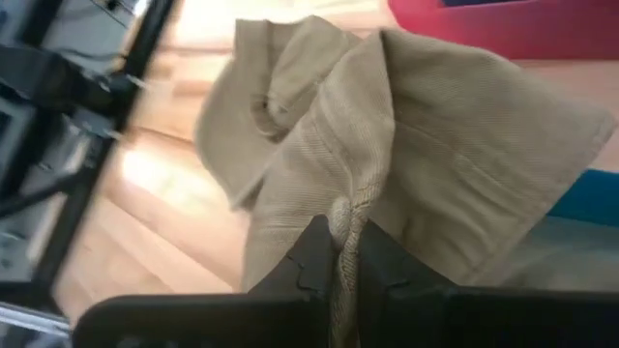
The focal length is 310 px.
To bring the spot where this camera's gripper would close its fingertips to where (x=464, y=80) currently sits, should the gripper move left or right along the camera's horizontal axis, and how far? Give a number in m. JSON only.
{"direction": "right", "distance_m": 0.045}

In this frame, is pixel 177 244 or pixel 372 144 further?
pixel 177 244

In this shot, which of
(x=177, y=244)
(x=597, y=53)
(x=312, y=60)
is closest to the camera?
(x=597, y=53)

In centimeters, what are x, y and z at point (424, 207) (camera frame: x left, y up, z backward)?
(-4.8, -1.2, -12.8)

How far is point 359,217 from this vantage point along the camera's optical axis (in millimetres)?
91

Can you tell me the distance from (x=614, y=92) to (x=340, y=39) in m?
0.206

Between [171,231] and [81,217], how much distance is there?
0.948 feet

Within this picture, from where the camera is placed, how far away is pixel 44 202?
54.2cm

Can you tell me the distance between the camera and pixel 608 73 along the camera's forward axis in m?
0.204

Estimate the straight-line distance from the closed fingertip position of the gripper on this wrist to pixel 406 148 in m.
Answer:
0.046

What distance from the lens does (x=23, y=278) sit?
56.6 centimetres

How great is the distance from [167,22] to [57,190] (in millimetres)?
372

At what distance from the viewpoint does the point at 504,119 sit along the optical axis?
112 mm

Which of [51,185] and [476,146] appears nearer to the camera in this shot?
[476,146]

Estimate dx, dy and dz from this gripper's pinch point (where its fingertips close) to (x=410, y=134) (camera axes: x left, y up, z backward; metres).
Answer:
(-0.031, 0.035, -0.017)

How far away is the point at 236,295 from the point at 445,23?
9.63 inches

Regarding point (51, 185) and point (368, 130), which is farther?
point (51, 185)

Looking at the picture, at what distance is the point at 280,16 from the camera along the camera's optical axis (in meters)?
0.415

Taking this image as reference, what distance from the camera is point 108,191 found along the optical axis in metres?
0.551

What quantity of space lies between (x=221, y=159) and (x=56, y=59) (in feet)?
1.231

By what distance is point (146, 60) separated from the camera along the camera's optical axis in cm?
60.7

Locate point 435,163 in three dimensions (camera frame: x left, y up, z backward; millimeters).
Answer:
(-52, 5, -127)

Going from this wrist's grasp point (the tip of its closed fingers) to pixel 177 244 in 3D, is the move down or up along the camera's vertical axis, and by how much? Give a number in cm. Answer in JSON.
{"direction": "down", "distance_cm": 6.8}

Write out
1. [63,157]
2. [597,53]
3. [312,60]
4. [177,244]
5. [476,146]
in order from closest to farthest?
[476,146], [597,53], [312,60], [177,244], [63,157]

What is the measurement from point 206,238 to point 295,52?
0.772 ft

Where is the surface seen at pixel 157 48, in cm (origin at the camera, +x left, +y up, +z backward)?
(28.7, 24.7, -60.1)

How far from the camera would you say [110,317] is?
35mm
